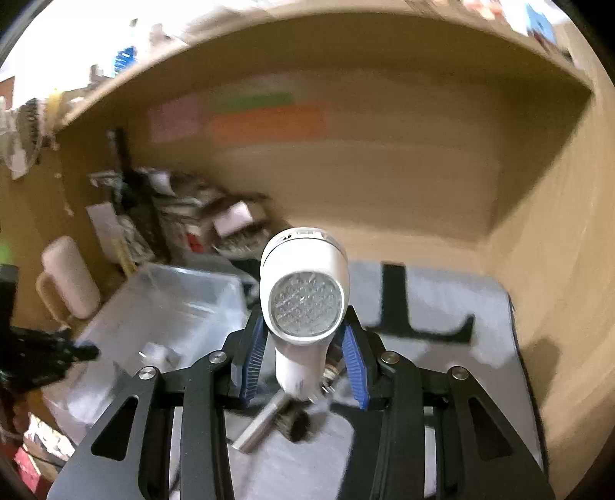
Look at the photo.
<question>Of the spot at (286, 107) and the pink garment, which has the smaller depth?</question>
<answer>Not in frame.</answer>
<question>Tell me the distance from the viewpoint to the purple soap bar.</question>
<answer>Not in frame.</answer>
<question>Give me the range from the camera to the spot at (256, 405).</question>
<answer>8.3 in.</answer>
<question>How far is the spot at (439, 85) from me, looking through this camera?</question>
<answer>9.8 in.</answer>
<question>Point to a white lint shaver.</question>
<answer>(306, 300)</answer>
